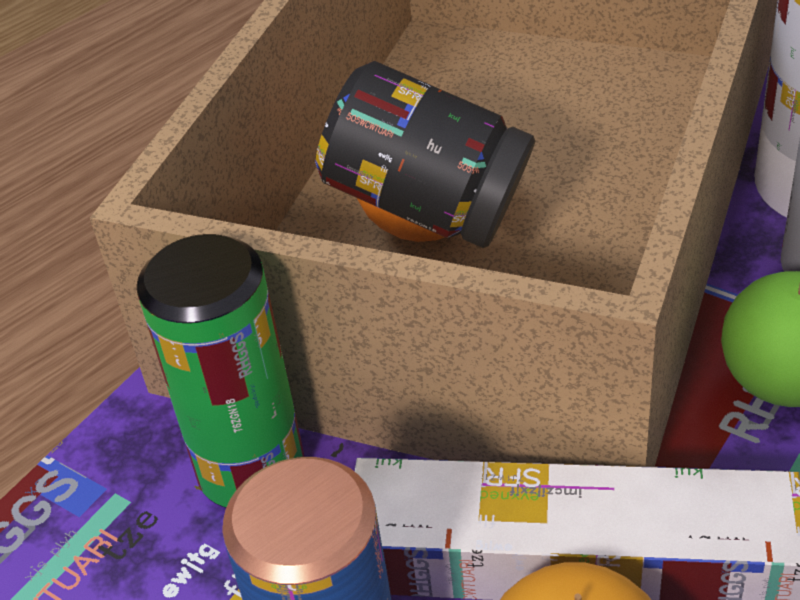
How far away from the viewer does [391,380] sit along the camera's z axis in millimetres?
585

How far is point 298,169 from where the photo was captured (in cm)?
75.9

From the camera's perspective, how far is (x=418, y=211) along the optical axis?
2.023 ft

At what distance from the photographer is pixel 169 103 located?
856 mm

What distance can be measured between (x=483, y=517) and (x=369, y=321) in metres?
0.099

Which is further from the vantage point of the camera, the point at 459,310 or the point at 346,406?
the point at 346,406

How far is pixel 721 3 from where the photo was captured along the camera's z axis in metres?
0.804

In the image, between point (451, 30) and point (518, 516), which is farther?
point (451, 30)

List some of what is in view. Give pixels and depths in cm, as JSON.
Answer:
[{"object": "jar", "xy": [422, 154], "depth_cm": 60.2}, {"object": "box", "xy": [586, 520], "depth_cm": 53.8}]

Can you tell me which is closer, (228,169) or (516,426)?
(516,426)

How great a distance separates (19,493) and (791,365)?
1.226 feet

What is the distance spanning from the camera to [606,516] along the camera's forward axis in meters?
0.539

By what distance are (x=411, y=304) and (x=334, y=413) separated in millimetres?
99

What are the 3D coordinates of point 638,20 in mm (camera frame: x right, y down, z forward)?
(156, -183, 833)

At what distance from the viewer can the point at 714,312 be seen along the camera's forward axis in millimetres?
670

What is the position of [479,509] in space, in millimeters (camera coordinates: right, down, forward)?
(34, 90, 547)

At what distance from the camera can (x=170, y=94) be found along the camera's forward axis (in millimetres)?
864

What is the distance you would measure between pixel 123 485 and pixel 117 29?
42.9 centimetres
